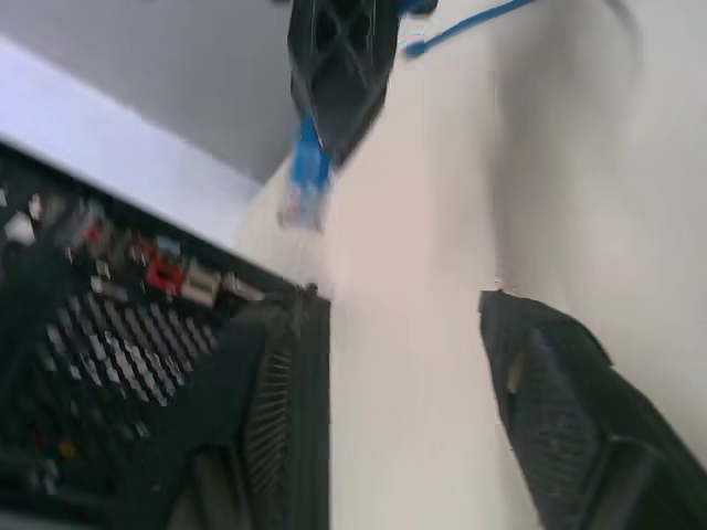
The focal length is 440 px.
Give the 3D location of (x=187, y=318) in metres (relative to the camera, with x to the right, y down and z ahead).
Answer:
(-0.095, 0.030, 0.248)

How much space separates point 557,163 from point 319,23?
0.134 meters

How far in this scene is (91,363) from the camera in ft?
0.653

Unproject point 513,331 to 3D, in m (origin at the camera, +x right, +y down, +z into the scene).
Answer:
(0.030, 0.012, 0.081)

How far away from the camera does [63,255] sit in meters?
0.223

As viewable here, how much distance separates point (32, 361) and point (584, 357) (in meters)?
0.211

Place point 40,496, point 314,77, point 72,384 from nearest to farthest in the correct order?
point 314,77 < point 40,496 < point 72,384

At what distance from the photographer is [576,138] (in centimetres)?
19.0

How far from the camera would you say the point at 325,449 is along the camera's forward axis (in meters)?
0.243

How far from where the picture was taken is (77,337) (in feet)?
0.665

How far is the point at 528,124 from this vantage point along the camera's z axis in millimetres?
222

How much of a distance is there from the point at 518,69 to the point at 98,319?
26.6 cm

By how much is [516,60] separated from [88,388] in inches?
11.22

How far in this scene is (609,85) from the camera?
0.610ft

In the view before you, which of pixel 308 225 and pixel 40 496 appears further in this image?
pixel 40 496

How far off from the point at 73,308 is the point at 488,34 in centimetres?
30.1

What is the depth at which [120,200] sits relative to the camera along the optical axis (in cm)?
27.2

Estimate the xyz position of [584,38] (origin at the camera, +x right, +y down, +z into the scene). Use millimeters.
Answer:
(114, -113, 211)

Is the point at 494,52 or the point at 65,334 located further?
the point at 494,52

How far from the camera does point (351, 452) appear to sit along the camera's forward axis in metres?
0.229

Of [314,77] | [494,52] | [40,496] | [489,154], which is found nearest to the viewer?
[314,77]

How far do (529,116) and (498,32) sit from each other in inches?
3.82
